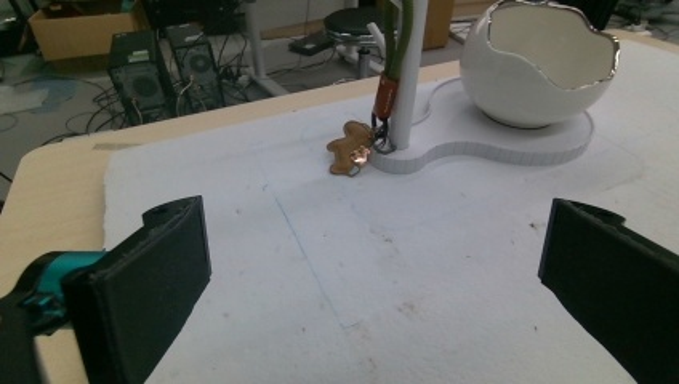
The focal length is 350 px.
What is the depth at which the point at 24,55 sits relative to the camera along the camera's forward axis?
2.296m

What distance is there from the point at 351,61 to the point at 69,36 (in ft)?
5.297

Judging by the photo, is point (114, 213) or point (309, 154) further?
point (309, 154)

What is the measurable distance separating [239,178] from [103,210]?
123mm

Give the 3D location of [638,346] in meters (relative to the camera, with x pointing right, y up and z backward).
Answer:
(0.059, -0.030, -0.068)

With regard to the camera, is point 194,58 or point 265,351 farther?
point 194,58

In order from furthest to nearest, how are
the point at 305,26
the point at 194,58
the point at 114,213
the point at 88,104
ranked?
the point at 305,26 → the point at 88,104 → the point at 194,58 → the point at 114,213

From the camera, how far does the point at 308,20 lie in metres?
1.918

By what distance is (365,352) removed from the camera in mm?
196

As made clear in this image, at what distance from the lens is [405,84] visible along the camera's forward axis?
281mm

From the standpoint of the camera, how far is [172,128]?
0.408m

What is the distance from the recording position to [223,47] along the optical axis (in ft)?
7.635

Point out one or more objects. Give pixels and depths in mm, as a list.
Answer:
- charm (349, 152): 319 mm

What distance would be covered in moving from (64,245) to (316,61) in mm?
2062

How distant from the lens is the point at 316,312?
214mm

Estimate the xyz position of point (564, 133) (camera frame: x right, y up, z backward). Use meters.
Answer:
(0.223, 0.058, -0.342)

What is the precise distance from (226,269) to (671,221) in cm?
34.2

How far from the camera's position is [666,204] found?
0.287 metres
